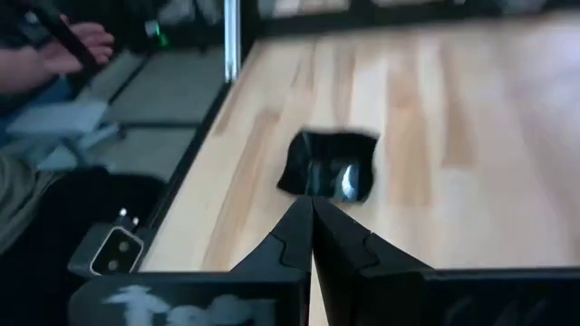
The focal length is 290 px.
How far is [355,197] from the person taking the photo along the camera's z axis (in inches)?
11.14

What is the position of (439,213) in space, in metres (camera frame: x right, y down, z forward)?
(0.134, 0.044, 0.259)

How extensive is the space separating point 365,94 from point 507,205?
0.200 meters

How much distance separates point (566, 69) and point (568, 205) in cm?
18.5

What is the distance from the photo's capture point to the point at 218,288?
33 mm

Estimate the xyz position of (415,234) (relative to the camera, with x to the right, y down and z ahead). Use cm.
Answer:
(11.0, 6.1, 25.3)

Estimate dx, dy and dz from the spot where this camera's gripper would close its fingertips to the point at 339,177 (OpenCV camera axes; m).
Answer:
(0.041, -0.005, 0.184)

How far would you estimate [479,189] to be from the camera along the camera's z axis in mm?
263

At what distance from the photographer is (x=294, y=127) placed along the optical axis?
37.1cm

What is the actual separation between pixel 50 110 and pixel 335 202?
78.9 centimetres

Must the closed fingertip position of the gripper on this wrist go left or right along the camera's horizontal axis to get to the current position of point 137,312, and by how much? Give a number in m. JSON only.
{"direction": "left", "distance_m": 0.028}

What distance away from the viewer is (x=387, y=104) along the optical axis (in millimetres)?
357

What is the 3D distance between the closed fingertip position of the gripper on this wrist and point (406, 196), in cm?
19.6

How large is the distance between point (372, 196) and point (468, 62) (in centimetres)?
23.4

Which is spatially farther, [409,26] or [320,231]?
[409,26]

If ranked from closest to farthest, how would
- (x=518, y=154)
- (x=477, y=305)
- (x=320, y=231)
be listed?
(x=477, y=305), (x=320, y=231), (x=518, y=154)

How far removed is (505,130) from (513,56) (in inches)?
5.12

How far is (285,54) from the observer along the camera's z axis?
1.594 ft

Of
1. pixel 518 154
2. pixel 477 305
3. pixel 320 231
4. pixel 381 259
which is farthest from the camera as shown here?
pixel 518 154

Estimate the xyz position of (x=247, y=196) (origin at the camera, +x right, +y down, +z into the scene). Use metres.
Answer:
(-0.043, 0.035, 0.321)

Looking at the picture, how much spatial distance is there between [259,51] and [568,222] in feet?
1.512

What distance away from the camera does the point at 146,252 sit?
302 millimetres

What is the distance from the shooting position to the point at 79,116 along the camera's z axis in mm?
674

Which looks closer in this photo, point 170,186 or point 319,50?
point 170,186

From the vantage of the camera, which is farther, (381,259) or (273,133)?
(273,133)

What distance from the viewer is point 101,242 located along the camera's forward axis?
0.256m

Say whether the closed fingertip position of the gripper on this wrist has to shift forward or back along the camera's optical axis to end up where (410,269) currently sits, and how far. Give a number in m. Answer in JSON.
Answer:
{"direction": "back", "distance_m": 0.052}
